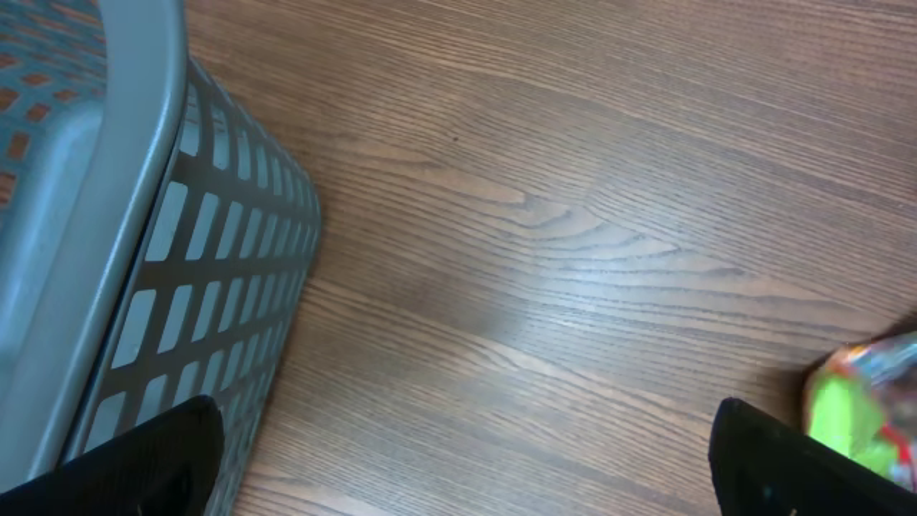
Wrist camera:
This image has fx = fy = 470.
Please give the three-axis offset from the jaws to the grey slatted basket @ 109,306.
Left 4.0 inches / up 0.1 inches / forward 1.7 inches.

